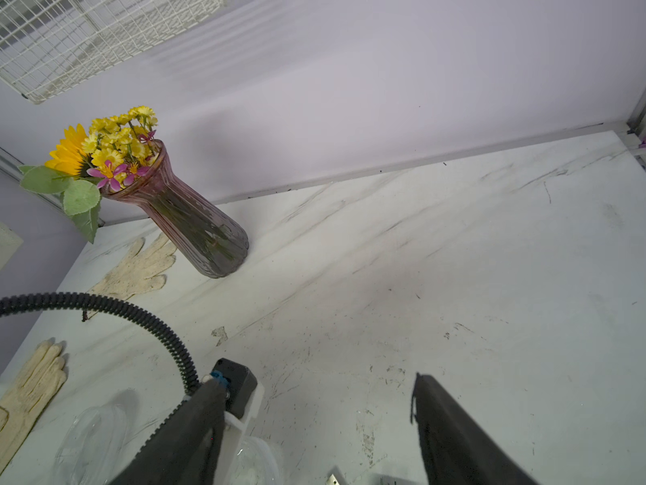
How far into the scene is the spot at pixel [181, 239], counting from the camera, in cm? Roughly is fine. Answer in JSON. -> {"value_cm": 42}
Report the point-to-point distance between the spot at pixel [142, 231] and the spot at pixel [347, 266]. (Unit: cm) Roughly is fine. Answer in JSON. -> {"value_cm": 54}
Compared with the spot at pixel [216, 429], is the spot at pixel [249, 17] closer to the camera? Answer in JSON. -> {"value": false}
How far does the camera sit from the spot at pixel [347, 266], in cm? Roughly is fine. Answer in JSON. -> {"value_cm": 42}
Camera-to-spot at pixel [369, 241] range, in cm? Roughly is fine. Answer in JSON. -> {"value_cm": 43}
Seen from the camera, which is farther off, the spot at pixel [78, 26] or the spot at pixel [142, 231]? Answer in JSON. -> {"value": "spot at pixel [142, 231]"}
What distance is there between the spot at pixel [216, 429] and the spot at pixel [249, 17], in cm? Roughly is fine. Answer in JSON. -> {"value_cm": 44}
